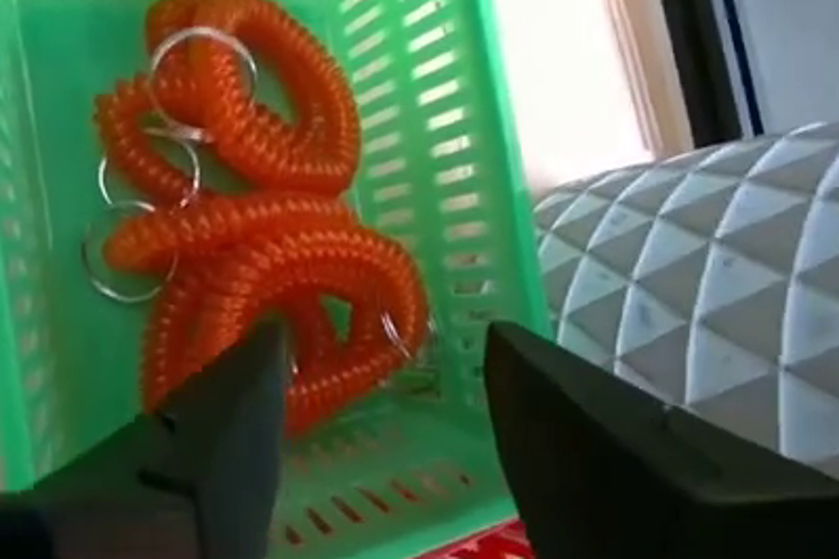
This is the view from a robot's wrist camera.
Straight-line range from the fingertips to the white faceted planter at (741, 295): 0.072 m.
